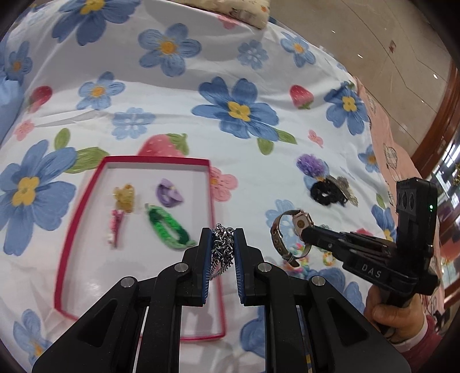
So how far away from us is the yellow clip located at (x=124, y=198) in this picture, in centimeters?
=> 24.5 cm
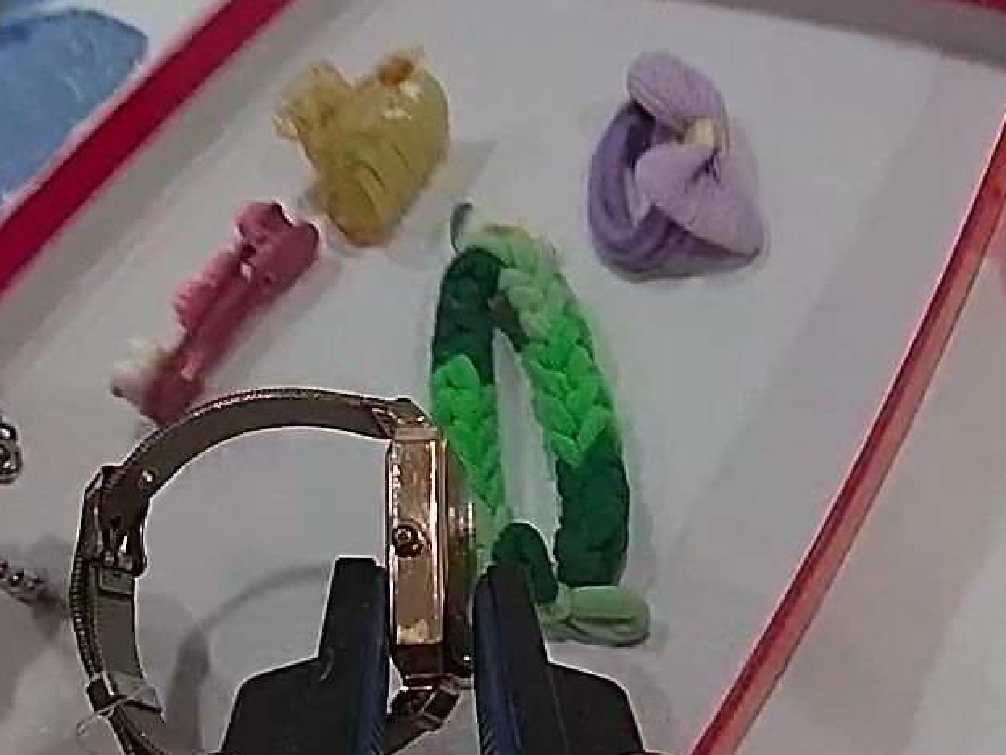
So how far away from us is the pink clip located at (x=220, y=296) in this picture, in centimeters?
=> 22.1 cm
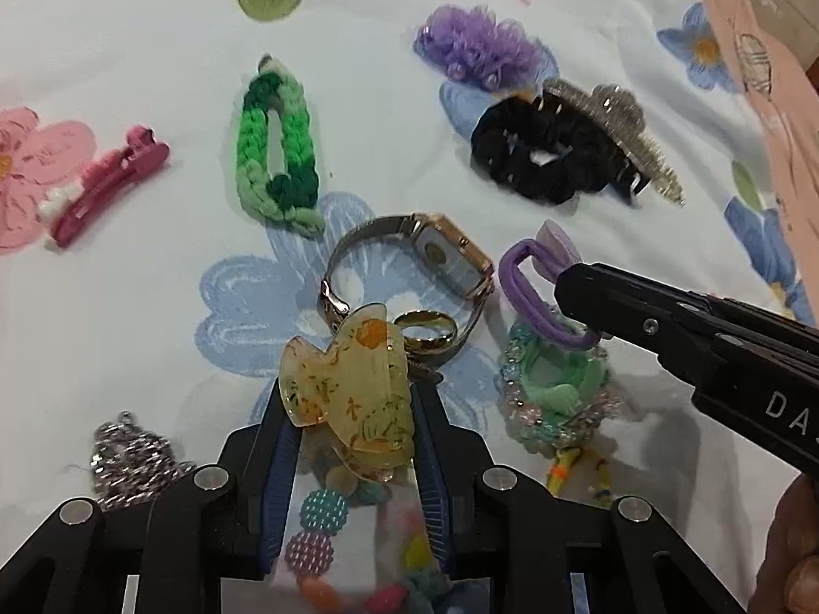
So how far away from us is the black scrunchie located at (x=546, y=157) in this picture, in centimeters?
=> 22.3 cm
